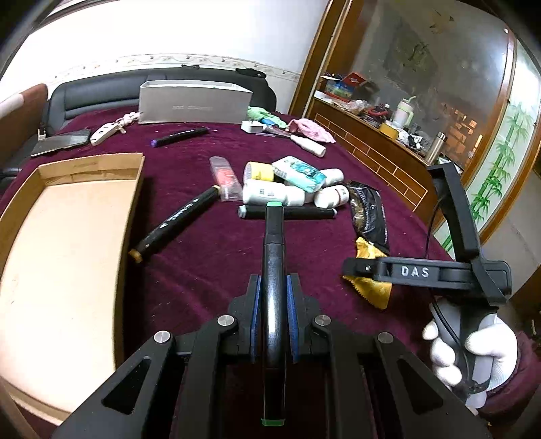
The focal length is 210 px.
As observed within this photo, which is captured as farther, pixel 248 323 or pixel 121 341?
pixel 121 341

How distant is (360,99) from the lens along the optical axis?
1172mm

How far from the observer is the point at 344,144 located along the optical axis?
1.153m

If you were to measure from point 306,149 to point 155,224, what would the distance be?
0.417 metres

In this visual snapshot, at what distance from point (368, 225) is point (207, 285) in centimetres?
23.9

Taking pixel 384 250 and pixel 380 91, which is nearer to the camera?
pixel 384 250

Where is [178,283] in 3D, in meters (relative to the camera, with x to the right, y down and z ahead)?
(-0.083, 0.049, 0.168)

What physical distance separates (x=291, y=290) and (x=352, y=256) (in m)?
0.188

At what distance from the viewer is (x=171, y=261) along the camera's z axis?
0.182 meters

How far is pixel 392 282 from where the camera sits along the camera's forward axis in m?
0.142

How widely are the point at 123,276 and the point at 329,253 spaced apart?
0.229 m

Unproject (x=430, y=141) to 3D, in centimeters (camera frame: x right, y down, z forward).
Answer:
(87.5, -48.1, 81.8)

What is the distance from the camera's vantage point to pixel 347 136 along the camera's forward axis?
1.122m

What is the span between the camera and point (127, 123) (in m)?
0.359

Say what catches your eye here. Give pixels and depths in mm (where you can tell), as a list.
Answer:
- purple cap (154, 143): 318 mm
- red-capped clear tube (225, 177)
- wooden cabinet (382, 159): 959 mm
- grey carton (193, 103): 409 mm
- open cardboard box (61, 257)

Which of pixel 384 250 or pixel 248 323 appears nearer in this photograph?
pixel 248 323

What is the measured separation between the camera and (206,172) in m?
0.308

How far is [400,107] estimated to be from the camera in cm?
93.1
